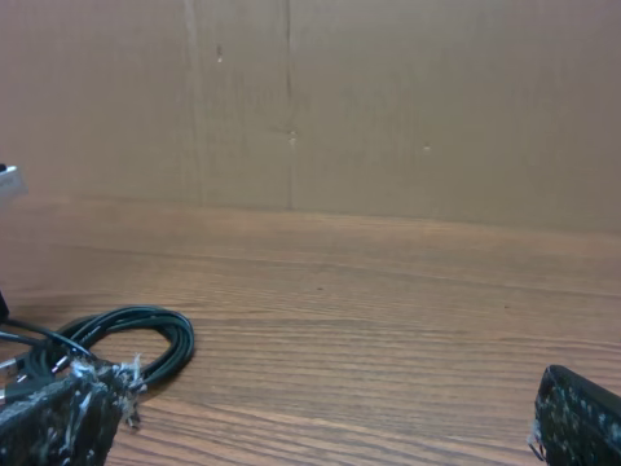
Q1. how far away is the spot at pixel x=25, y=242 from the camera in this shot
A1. Maybe 22.7 in.

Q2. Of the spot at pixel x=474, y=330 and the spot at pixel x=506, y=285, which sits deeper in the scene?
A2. Looks like the spot at pixel x=506, y=285.

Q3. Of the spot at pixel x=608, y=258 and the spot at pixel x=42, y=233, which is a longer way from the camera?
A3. The spot at pixel x=42, y=233, it's more distant.

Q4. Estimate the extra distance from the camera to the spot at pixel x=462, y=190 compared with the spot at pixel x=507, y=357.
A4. Looks like 9.2 in.

